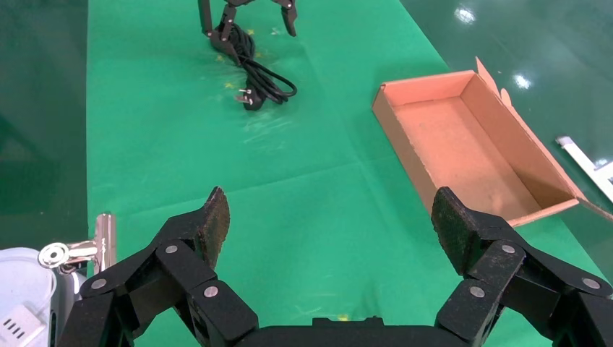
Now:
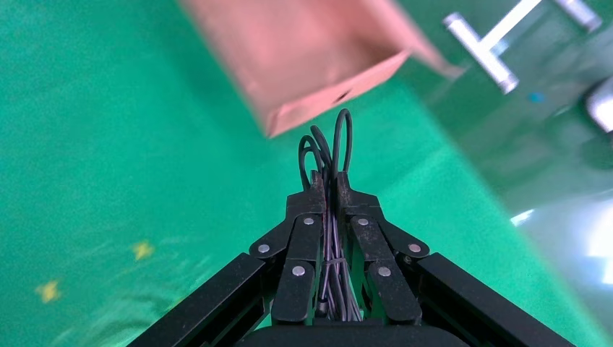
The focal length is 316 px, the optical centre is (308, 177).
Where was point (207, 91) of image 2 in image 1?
[397, 198]
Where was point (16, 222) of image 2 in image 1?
[264, 274]
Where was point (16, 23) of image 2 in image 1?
[279, 128]
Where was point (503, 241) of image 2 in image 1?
out of view
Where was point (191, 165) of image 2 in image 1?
[384, 258]
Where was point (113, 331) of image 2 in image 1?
out of view
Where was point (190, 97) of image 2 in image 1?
[385, 201]
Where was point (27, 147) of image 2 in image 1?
[276, 219]
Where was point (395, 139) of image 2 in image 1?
hidden
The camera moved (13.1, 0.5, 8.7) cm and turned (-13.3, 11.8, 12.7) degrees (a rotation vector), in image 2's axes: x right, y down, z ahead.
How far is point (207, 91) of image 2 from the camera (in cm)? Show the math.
In image 1: (397, 198)
Lens distortion: small
Corrected for the turn = (397, 198) rotated by (13.3, -11.8, -12.7) degrees = (325, 112)
Shift in x = 325 - 207 = 118 px
Pixels from centre = 325 - 308 = 17 px
Depth = (focal length * move right - pixels from centre * move ahead) / shift = (316 * 13.1 - 17 * 8.7) / 118 = (4139.6 - 147.9) / 118 = 3991.7 / 118 = 33.8 cm
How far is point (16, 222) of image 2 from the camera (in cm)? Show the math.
In image 1: (264, 274)
Lens distortion: small
Corrected for the turn = (264, 274) rotated by (13.3, -11.8, -12.7) degrees = (214, 215)
Shift in x = 214 - 16 = 198 px
Pixels from centre = 214 - 308 = -94 px
Depth = (focal length * move right - pixels from centre * move ahead) / shift = (316 * 13.1 - (-94) * 8.7) / 198 = (4139.6 - (-817.8)) / 198 = 4957.4 / 198 = 25.0 cm
